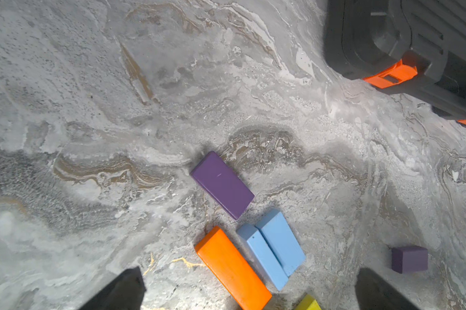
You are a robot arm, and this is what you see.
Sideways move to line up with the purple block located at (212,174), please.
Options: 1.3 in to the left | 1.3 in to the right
1.3 in to the left

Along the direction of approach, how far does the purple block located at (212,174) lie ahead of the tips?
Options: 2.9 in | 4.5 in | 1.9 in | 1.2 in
4.5 in

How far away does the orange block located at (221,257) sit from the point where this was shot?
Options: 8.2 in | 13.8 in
8.2 in

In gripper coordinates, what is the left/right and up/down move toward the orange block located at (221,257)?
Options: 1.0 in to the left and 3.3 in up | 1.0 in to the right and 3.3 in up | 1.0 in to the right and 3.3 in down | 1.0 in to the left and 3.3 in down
1.0 in to the left and 3.3 in down

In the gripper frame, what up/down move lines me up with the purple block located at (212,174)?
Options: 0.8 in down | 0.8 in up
0.8 in down

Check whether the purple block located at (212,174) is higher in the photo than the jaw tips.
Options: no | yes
yes

